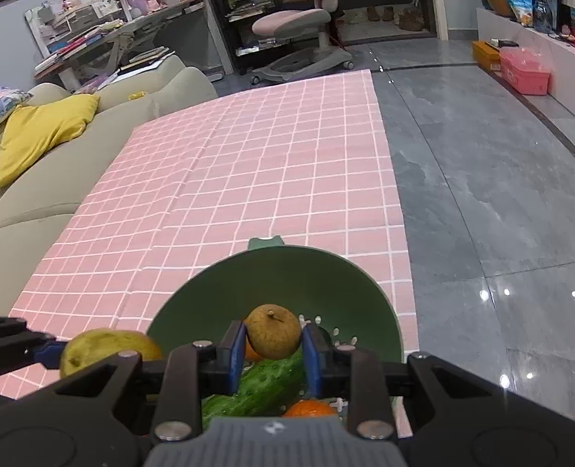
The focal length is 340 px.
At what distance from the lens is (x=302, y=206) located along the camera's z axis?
0.452 m

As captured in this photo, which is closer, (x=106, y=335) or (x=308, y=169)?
(x=106, y=335)

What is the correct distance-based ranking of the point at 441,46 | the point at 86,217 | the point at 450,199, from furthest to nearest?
the point at 441,46 > the point at 450,199 > the point at 86,217

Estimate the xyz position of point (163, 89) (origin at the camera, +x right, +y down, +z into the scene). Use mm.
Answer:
(-496, -588, 1245)

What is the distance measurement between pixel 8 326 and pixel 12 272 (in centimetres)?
56.6

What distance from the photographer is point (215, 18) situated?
87.14 inches

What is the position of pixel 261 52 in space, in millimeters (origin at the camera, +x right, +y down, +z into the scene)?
(-184, -1387, 2371)

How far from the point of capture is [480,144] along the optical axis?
1137 mm

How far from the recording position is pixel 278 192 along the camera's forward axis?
489 mm

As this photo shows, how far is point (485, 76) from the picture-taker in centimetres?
158.4

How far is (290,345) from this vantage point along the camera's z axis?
0.134 meters

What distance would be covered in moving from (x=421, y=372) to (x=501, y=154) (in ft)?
4.208

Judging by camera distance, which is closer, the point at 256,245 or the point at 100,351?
the point at 100,351

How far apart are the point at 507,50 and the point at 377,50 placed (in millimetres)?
1038

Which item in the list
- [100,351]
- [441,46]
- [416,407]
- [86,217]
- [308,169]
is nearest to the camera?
[416,407]

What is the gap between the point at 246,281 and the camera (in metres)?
0.303

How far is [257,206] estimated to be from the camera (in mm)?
477

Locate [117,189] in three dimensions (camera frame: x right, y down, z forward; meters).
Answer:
(-0.352, -0.095, 0.651)

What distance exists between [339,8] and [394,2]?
1.867 metres

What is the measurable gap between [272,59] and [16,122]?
1877 mm

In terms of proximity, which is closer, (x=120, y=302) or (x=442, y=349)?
(x=120, y=302)

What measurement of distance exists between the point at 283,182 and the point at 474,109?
1295mm

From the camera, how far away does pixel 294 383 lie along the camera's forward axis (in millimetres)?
248
